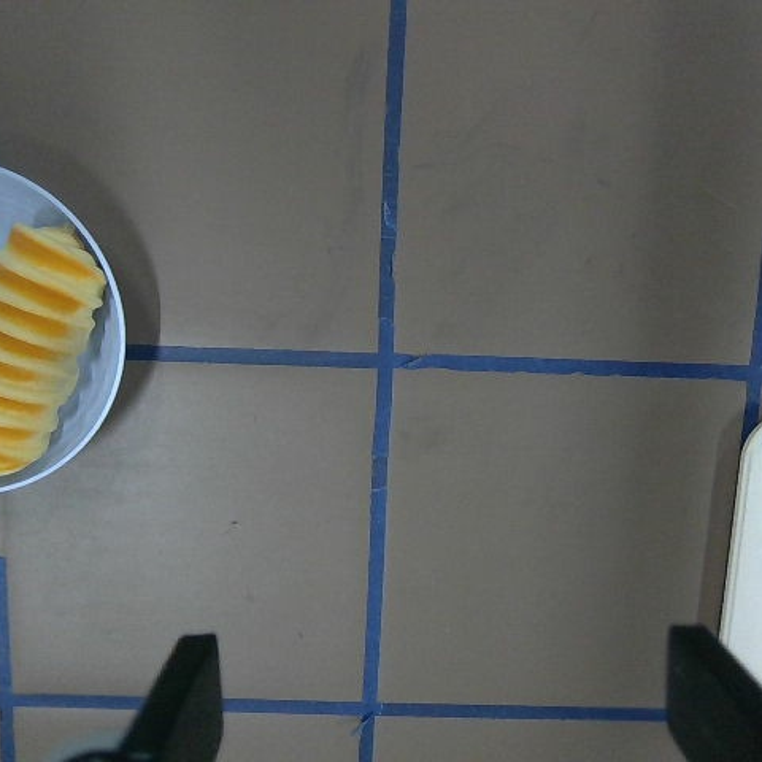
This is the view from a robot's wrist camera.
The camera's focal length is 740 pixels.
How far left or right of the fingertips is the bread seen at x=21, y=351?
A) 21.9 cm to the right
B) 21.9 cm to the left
B

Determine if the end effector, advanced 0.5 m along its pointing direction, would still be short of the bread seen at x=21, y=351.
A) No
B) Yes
A

